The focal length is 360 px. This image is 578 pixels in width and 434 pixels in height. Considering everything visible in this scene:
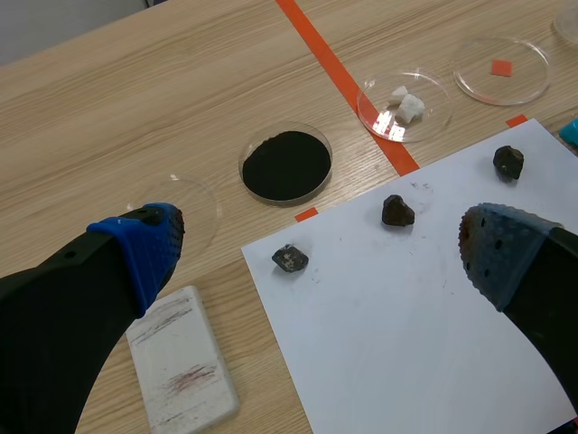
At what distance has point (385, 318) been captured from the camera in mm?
269

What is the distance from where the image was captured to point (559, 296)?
0.243 ft

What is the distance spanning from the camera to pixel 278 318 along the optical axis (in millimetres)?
278

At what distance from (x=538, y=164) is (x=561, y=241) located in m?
0.29

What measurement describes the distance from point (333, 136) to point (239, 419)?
0.26m

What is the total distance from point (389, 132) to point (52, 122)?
0.38 m

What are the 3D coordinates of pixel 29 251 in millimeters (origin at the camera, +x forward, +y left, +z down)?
(334, 250, 27)

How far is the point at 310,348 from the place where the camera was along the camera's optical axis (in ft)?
0.87

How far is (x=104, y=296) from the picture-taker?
0.08 m

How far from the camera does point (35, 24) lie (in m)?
0.78

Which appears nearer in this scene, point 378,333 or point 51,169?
point 378,333

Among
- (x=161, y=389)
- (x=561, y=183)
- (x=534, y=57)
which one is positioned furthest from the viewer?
(x=534, y=57)

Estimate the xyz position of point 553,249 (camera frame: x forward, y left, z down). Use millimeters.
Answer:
(74, -55, 5)

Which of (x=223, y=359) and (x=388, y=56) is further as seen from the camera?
(x=388, y=56)

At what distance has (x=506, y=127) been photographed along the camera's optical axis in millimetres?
330

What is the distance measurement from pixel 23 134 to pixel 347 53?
0.38 meters

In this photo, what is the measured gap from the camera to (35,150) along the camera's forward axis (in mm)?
392

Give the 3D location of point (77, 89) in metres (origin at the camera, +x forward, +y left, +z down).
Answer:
(0.429, 0.262, -0.164)

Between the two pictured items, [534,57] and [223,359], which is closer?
[223,359]

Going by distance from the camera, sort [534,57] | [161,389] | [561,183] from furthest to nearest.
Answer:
1. [534,57]
2. [561,183]
3. [161,389]

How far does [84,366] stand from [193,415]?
0.668 ft

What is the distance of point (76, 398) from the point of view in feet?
0.24

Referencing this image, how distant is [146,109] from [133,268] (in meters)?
0.36
